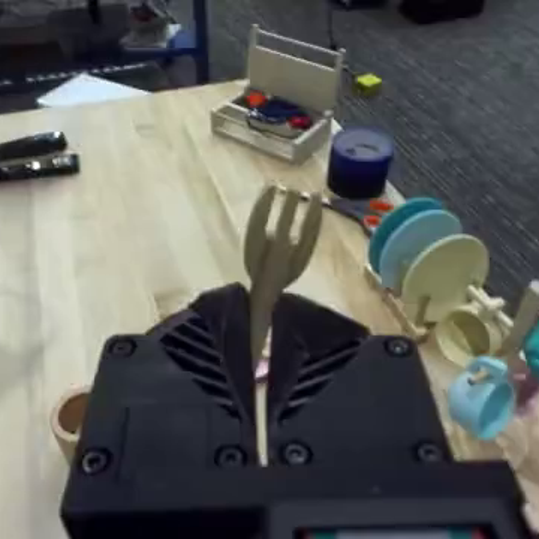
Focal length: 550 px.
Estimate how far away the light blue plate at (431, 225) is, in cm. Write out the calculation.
True size ~ 10.5 cm
Edge pixels: (381, 278), (446, 212)
Size in the image = sqrt((446 - 381)**2 + (278 - 212)**2) = 93 px
Distance = focal length * true size / size in the image = 550 * 10.5 / 93 = 62.1 cm
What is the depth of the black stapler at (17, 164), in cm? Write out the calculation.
True size ~ 5.8 cm
Edge pixels: (15, 139), (19, 178)
Size in the image = sqrt((19 - 15)**2 + (178 - 139)**2) = 39 px
Distance = focal length * true size / size in the image = 550 * 5.8 / 39 = 81.8 cm
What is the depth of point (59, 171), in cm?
86.5
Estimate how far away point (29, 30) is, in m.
1.932
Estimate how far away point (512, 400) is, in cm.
47.6
